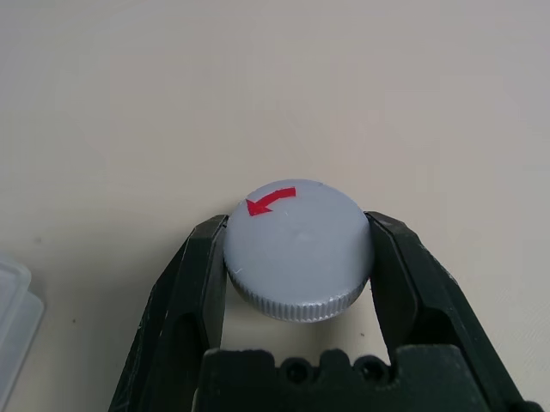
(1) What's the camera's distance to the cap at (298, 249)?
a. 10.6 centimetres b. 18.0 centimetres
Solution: a
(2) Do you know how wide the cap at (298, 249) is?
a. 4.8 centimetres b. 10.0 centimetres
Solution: a
